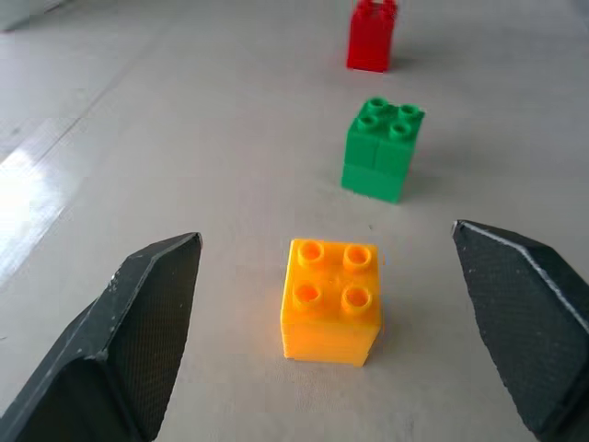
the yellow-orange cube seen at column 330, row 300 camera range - 0.113 meters
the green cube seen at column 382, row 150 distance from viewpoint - 0.168 meters
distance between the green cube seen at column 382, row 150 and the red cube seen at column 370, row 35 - 0.130 meters
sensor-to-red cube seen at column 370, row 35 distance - 0.253 meters
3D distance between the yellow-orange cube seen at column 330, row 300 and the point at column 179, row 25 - 0.295 meters
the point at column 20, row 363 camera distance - 0.132 meters
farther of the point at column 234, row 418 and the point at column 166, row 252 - the point at column 234, row 418
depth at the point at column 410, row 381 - 0.128 meters
